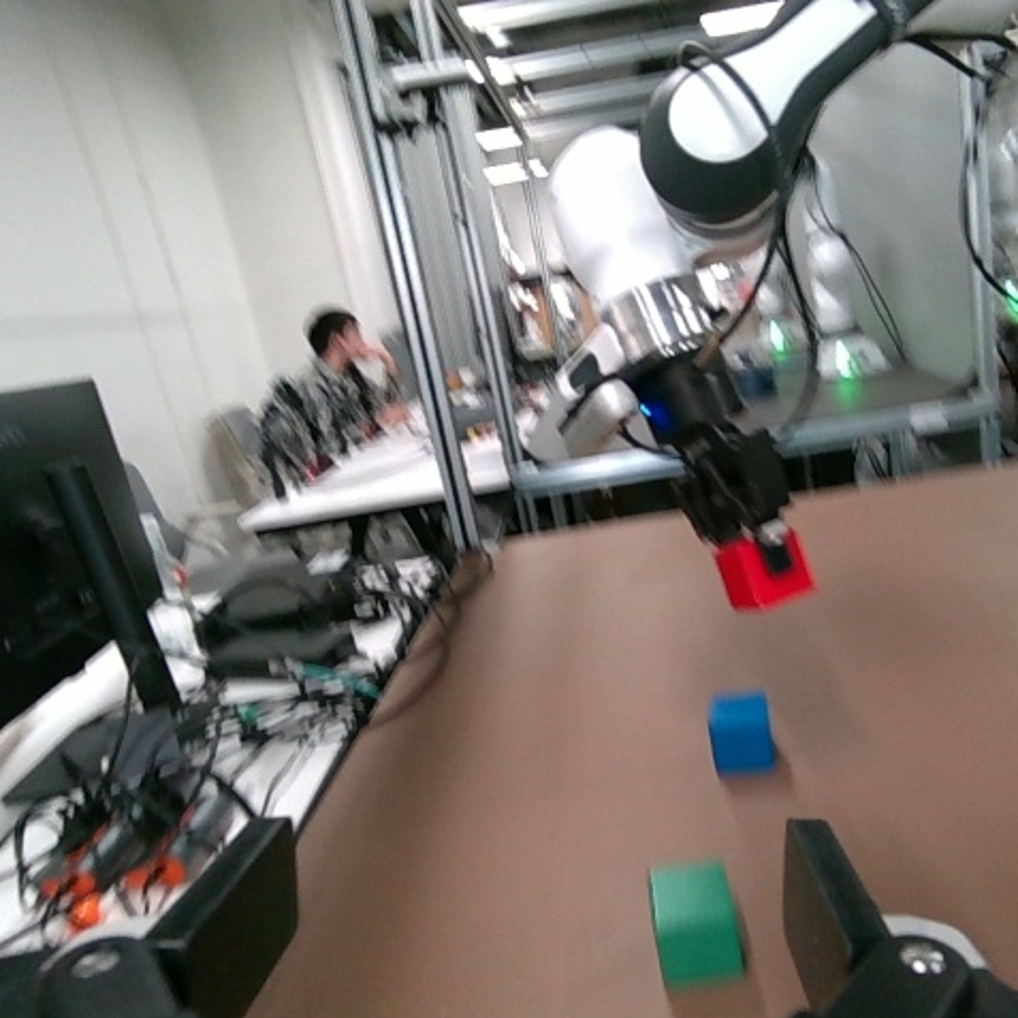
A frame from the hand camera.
(1) What would you say the width of the blue block is? Measure in mm. Return JSON.
Solution: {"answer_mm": 46}
